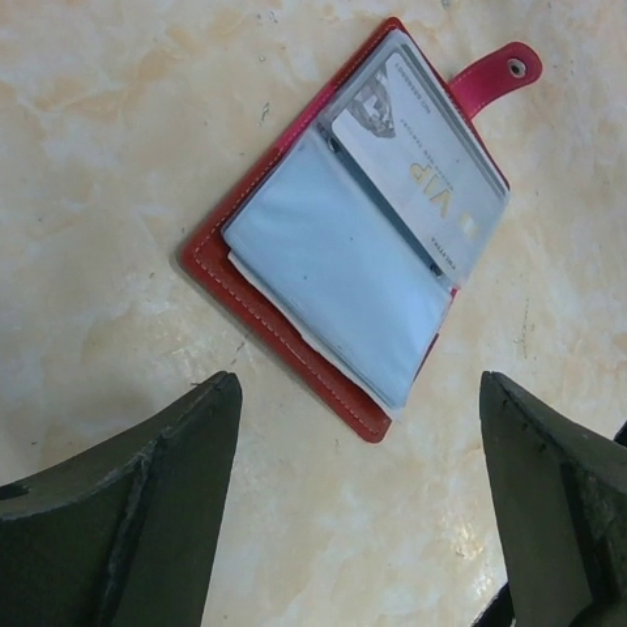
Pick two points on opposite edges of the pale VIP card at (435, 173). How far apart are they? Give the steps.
Real span ≈ 8.9 cm
Opposite edges: (363, 83), (487, 239)
Span in the image = √((487 − 363)² + (239 − 83)²) = 199 px
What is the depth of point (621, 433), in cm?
36.0
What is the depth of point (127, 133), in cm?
17.2
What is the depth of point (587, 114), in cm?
37.0
